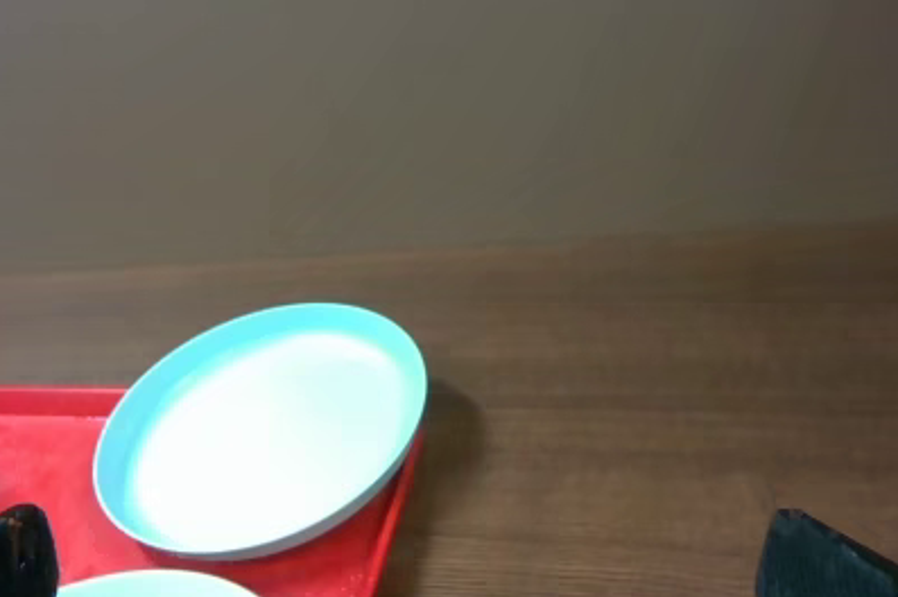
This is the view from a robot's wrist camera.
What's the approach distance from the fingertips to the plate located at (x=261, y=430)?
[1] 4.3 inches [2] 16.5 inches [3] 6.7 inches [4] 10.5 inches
[4] 10.5 inches
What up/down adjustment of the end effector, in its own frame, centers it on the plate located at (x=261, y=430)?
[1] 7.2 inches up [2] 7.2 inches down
[2] 7.2 inches down
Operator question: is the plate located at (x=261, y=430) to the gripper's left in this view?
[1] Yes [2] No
[1] Yes
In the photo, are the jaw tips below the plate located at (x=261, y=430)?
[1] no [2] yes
[2] yes
